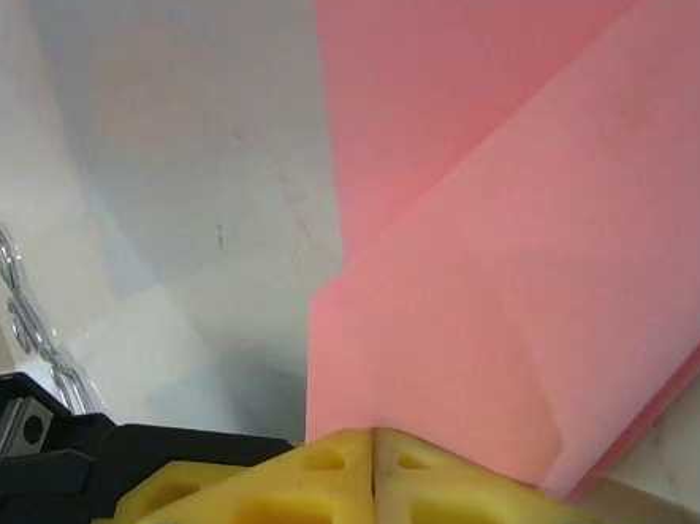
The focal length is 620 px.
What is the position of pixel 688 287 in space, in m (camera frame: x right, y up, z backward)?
(0.035, -0.003, -0.064)

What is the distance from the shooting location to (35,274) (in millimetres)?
386

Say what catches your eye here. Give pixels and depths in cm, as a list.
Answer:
- paper (572, 94): 6.9 cm

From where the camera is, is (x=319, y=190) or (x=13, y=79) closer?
(x=319, y=190)

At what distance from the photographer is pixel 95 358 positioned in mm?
323

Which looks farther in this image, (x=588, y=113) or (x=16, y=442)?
(x=16, y=442)

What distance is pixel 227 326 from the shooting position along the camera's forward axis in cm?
17.3

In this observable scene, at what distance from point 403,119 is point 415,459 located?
0.05m

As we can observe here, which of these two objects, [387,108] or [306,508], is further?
[387,108]

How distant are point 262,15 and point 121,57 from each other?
0.08 metres

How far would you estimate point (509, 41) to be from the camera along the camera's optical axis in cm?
7.5

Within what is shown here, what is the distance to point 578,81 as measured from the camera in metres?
0.07

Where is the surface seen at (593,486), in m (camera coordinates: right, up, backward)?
(0.034, -0.032, -0.088)

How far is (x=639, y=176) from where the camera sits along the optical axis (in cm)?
6.5

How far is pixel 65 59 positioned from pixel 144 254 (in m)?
0.07

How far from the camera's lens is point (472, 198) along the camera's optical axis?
8.5 centimetres

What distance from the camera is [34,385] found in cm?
15.1

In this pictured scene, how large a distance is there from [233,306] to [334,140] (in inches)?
2.83
